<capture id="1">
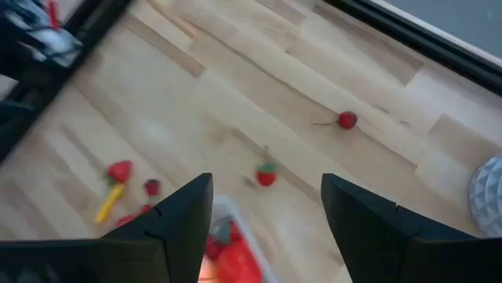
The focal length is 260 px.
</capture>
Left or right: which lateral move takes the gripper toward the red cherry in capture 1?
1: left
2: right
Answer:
2
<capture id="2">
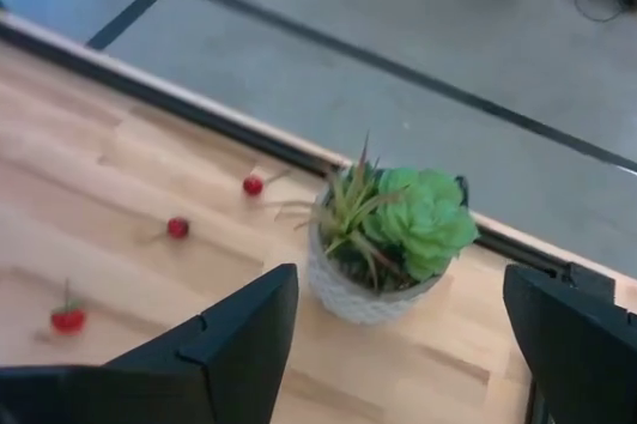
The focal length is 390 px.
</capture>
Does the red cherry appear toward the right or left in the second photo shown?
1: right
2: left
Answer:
2
